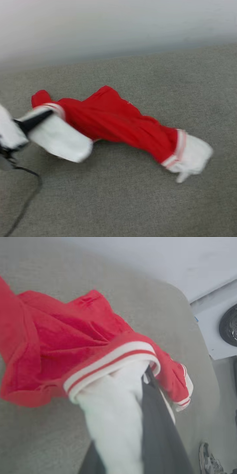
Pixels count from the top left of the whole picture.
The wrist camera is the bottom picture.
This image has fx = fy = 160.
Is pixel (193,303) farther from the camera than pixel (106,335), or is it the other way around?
pixel (193,303)
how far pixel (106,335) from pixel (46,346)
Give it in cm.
approx. 8.5 cm
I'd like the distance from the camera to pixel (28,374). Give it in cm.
approx. 19.9 cm
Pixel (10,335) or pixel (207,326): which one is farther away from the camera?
pixel (207,326)
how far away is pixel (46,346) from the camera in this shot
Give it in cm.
approx. 21.9 cm
